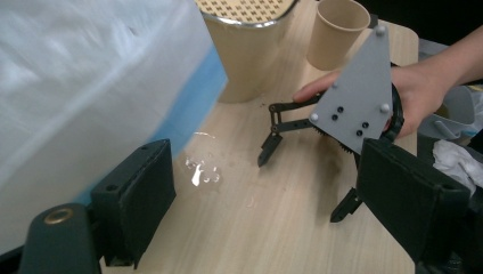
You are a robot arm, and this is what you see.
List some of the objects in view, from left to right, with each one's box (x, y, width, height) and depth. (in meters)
white plastic bag: [0, 0, 227, 255], 0.075 m
beige metal container: [196, 0, 100, 103], 0.240 m
brown paper cup: [306, 0, 64, 71], 0.375 m
white cloth: [433, 140, 50, 55], 0.364 m

